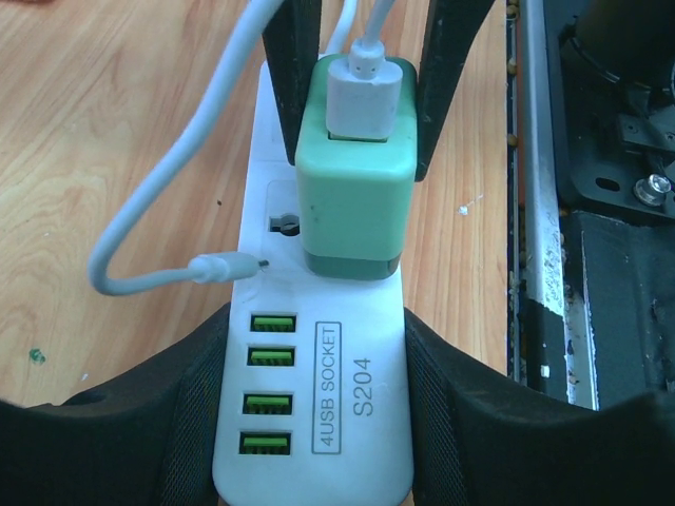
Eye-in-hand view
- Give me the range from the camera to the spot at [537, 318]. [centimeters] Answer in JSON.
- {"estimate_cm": 17.5}
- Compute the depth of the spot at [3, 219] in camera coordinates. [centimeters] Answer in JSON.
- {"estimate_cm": 16.1}
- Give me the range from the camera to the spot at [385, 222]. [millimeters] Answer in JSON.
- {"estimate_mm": 104}
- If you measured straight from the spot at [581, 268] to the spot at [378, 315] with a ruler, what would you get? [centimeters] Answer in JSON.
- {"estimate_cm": 11.0}
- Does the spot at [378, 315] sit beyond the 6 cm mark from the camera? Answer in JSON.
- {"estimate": true}
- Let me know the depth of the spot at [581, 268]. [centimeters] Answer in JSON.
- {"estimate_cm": 18.9}
